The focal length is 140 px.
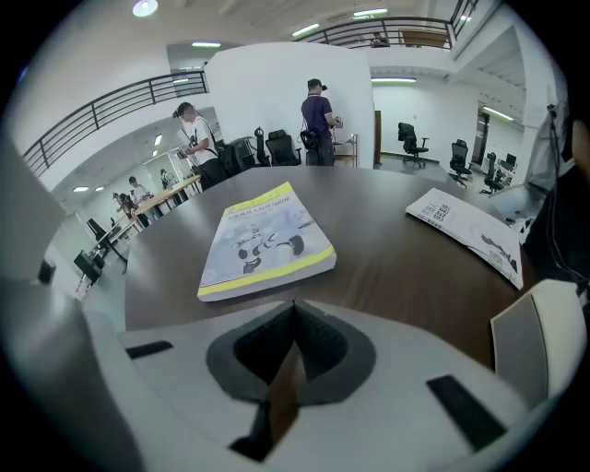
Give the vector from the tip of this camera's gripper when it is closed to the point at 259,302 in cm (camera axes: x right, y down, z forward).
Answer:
(-3.7, 3.5, 5.5)

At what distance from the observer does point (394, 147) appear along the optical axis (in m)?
3.17

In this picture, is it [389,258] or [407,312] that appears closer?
[407,312]

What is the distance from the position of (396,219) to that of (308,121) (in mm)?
1873

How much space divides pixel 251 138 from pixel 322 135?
2010 millimetres

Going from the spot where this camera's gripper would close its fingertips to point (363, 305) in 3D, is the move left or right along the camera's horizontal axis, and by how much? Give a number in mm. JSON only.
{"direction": "right", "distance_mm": 85}

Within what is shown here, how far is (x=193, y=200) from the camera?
1.925ft

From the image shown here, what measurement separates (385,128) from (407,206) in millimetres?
4610

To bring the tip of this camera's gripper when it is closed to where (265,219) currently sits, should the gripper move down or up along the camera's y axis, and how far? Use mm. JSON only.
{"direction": "up", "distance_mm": 80}

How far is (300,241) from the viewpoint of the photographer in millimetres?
207

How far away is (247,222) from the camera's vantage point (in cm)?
28.3

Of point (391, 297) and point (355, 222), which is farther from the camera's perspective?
point (355, 222)

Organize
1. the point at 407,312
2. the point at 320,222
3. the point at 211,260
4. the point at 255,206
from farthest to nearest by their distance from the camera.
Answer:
the point at 255,206 → the point at 320,222 → the point at 211,260 → the point at 407,312

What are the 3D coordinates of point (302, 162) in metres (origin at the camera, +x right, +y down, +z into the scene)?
(0.157, -1.318, 2.445)

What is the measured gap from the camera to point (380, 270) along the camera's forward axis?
0.17m

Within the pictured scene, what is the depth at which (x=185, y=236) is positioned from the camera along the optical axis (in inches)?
12.72

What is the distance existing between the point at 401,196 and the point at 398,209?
0.07 metres

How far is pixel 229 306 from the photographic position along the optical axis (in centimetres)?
16.3

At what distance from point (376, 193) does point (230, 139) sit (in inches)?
164.82

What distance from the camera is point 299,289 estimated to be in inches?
6.67

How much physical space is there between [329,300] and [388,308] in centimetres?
6.9

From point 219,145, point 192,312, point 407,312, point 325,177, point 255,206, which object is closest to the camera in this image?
point 407,312

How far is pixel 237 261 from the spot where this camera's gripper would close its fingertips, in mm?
124

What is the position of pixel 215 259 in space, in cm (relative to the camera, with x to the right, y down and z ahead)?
(-12.9, 4.4, 20.7)

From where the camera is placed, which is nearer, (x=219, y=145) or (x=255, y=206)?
(x=255, y=206)

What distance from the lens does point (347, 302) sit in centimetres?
14.4

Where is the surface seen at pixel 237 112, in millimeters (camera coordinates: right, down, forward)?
(-1379, -2924, 2590)
